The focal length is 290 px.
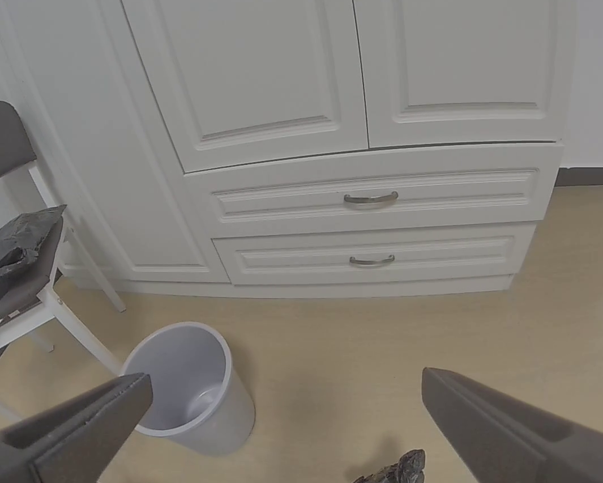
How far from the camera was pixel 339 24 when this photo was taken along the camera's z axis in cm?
39.9

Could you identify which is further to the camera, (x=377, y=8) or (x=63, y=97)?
(x=63, y=97)

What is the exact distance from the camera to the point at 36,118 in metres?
0.543

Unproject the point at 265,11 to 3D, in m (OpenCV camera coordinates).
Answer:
(-0.054, -0.373, 0.394)

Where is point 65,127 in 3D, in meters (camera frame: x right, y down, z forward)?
(-0.582, -0.279, 0.559)

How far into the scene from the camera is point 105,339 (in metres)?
0.835

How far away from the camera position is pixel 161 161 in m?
0.601

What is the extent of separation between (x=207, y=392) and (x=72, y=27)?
0.882 meters

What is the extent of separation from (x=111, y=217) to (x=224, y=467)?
2.323 ft

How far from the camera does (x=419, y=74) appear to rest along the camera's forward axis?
435mm

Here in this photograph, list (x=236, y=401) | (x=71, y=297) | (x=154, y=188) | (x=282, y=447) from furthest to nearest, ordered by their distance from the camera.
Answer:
(x=71, y=297) → (x=154, y=188) → (x=282, y=447) → (x=236, y=401)

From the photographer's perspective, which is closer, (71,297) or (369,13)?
(369,13)

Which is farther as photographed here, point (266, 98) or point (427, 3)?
point (266, 98)

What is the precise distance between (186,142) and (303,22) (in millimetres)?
330

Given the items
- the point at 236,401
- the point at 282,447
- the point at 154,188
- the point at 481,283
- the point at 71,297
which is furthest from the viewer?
the point at 71,297

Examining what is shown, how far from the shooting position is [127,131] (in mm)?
558

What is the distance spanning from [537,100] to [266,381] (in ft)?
2.716

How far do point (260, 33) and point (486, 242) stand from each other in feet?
2.134

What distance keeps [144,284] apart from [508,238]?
1.098 meters

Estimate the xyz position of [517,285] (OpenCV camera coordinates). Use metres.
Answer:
(0.635, 0.132, 0.750)

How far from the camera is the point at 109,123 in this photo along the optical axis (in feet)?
1.793

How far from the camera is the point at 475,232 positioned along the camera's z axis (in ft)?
2.029

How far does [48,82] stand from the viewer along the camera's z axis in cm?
48.1
